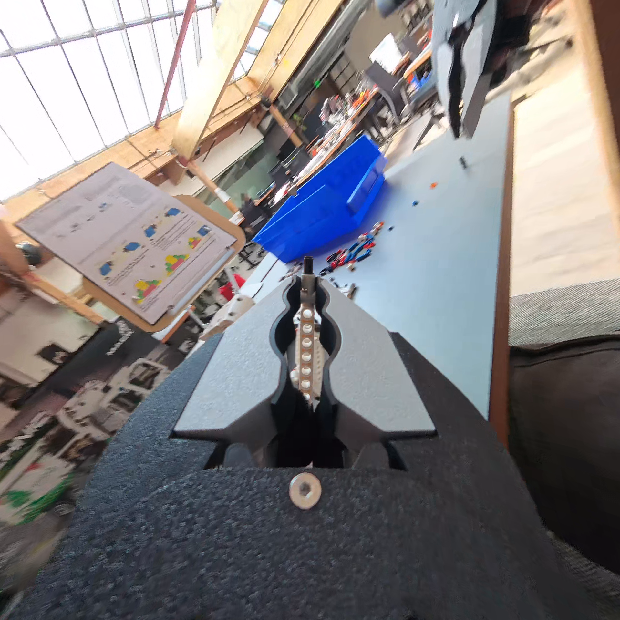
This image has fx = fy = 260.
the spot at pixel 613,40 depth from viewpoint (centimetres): 45.0
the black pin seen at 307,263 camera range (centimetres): 13.3
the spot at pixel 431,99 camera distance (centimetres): 273.3
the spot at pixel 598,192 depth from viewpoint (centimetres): 106.6
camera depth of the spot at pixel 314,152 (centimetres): 485.0
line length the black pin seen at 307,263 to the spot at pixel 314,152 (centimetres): 554.1
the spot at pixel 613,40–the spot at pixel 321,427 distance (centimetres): 80.9
